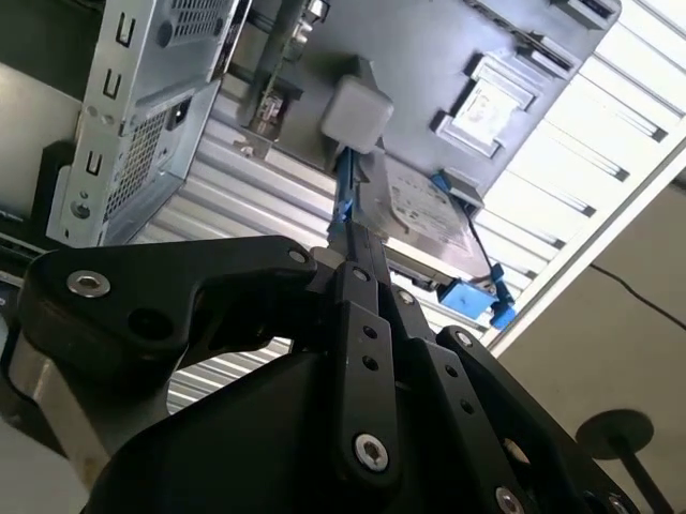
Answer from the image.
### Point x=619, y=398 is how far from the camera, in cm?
Around 173 cm.

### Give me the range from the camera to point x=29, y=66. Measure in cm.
Around 19 cm.

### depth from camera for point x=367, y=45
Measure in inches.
Around 12 in.

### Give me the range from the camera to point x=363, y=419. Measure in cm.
Around 7 cm.

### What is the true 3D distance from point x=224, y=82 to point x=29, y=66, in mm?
Around 156 mm.

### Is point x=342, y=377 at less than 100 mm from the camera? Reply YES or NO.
YES.

